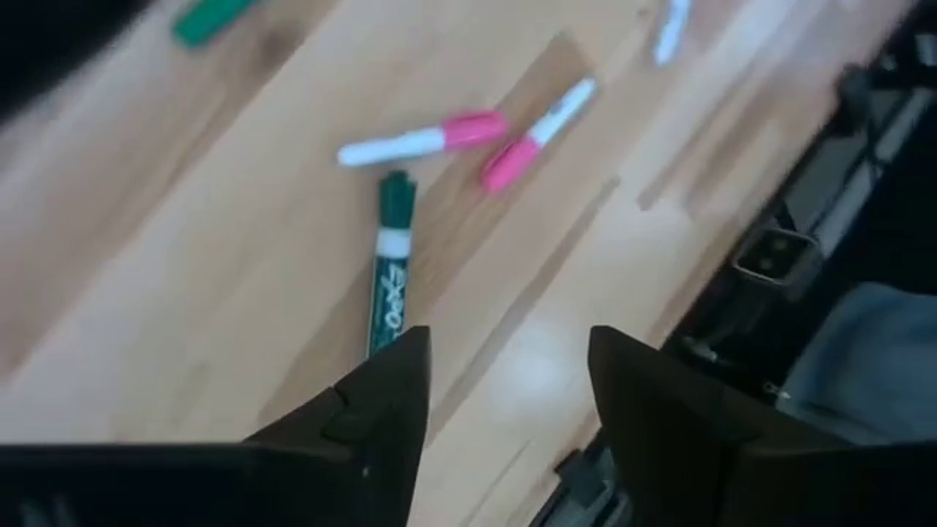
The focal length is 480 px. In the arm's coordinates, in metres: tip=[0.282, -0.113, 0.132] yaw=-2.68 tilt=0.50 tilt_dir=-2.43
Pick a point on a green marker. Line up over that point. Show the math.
Green marker: pixel (390, 286)
Where the gripper would land: (357, 247)
Offset right in the image: about 0.012 m
Offset up in the image: about -0.018 m
Image right, in the arm's axes = (cos(yaw), sin(yaw)) = (cos(-2.68), sin(-2.68)) = (-0.895, -0.445)
Image up, in the arm's axes = (-sin(yaw), cos(yaw)) = (0.445, -0.895)
Move = offset right * image right + offset up * image up = 0.012 * (-0.895, -0.445) + (-0.018) * (0.445, -0.895) = (-0.019, 0.011) m
Target = tip + move = (0.282, -0.113) + (-0.019, 0.011) = (0.263, -0.102) m
Distance to move = sqrt((-0.019)^2 + 0.011^2) = 0.022 m
Already lined up (within 0.02 m)? 0.022 >= 0.02, so no
